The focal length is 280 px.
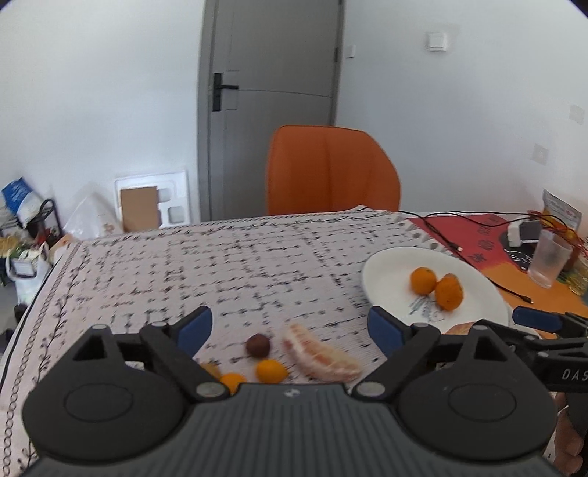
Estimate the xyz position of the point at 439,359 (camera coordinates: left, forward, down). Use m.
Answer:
(-0.052, 0.080, 0.040)

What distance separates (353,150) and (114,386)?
894mm

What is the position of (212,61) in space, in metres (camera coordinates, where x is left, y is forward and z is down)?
(0.449, 1.251, -1.040)

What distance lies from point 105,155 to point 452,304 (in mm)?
1747

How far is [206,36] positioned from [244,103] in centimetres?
49.3

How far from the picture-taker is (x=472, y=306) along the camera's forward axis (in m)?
0.307

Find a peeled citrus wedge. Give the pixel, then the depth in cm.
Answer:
(321,352), 23.7 cm

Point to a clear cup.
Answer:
[549, 261]

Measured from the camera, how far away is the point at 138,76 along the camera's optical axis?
3.751 feet

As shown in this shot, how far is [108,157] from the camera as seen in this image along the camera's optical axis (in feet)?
4.261

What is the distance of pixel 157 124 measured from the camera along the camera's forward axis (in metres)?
1.329

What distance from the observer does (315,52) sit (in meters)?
1.410

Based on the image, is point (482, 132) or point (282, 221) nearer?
point (282, 221)

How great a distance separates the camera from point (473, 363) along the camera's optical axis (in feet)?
0.199

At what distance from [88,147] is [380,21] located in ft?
5.930

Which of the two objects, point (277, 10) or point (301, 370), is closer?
point (301, 370)

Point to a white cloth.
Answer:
(221, 264)

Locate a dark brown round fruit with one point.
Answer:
[258, 345]

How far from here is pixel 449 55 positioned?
0.764 metres

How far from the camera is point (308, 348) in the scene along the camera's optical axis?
0.789 feet

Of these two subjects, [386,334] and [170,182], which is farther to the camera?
[170,182]
